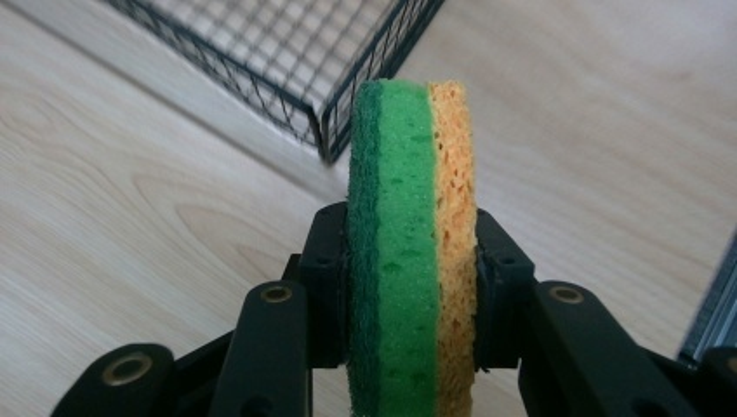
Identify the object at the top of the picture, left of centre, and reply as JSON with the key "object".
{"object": "wire basket"}
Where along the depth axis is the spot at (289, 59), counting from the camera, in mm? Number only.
209
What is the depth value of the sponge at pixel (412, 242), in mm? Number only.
73
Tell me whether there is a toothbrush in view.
No, there isn't.
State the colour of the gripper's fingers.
The gripper's fingers are black.
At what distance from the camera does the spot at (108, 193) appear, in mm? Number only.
197
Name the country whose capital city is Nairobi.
Kenya
